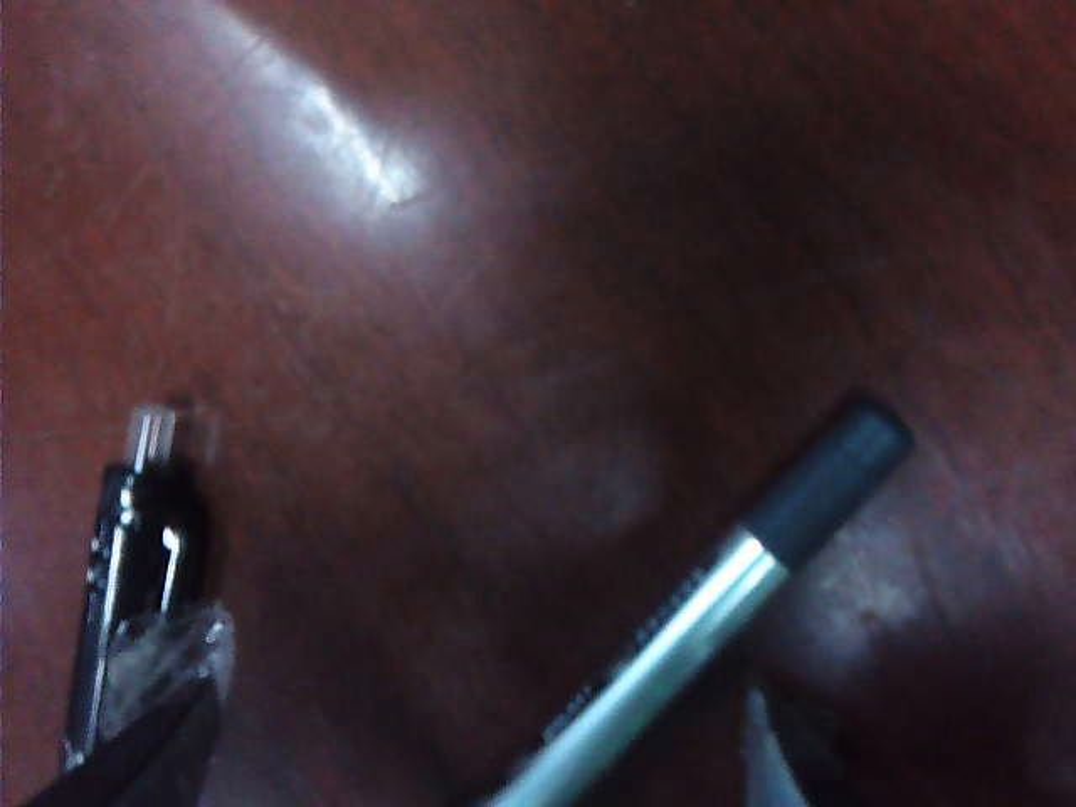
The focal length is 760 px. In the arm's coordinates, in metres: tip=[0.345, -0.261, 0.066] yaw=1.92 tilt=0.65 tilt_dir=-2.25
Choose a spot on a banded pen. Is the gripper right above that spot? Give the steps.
Banded pen: pixel (706, 622)
Where the gripper would land: (528, 673)
Offset right in the image ≈ 0.026 m
Offset up in the image ≈ 0.012 m
Image right, in the arm's axes = (cos(yaw), sin(yaw)) = (cos(1.92), sin(1.92)) = (-0.342, 0.940)
Image up, in the arm's axes = (-sin(yaw), cos(yaw)) = (-0.940, -0.342)
Move = offset right * image right + offset up * image up = 0.026 * (-0.342, 0.940) + 0.012 * (-0.940, -0.342) = (-0.020, 0.020) m
Target = tip + move = (0.345, -0.261) + (-0.020, 0.020) = (0.325, -0.241) m
Distance to move = sqrt((-0.020)^2 + 0.020^2) = 0.028 m
Lined up (within 0.02 m)? 0.028 >= 0.02, so no
